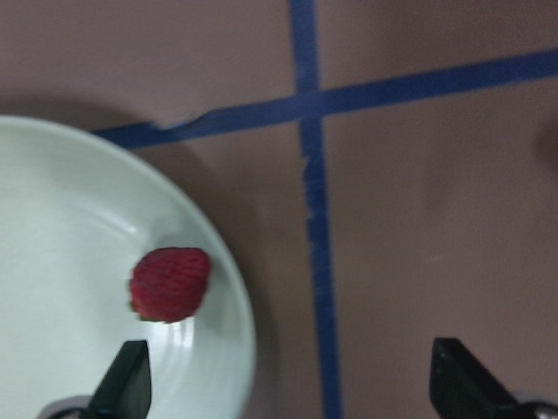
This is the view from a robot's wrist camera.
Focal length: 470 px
**Question:** how much left or right till im lined up with the plate at pixel (45,213)
Answer in centimeters. A rough figure will do. Answer in a sentence.
**Answer:** To line the gripper up with the plate at pixel (45,213), it needs to move 10 cm to the left.

**Question:** How far apart sideways are the gripper tips and the small red strawberry at pixel (168,283), and in what direction (centimeters)? A rough figure will do. Answer in a sentence.
**Answer:** The side-to-side move that centers the gripper on the small red strawberry at pixel (168,283) is 5 cm to the left.

**Question:** how much further forward from the jaw tips to the plate at pixel (45,213)
Answer in centimeters. A rough figure will do. Answer in a sentence.
**Answer:** The approach depth from the fingertips to the plate at pixel (45,213) is about 5 cm.

**Question:** Is the small red strawberry at pixel (168,283) beyond where the jaws end up after a 6 cm advance along their pointing direction? Reply YES or NO.
**Answer:** NO.

